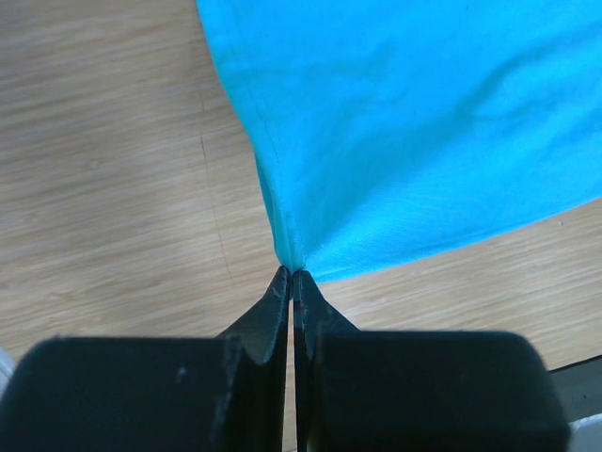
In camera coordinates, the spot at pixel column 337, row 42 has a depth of 197 mm.
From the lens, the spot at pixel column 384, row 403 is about 31 mm away.
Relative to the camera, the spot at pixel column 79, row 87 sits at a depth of 190 mm.
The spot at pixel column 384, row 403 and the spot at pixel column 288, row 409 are 56 mm apart.
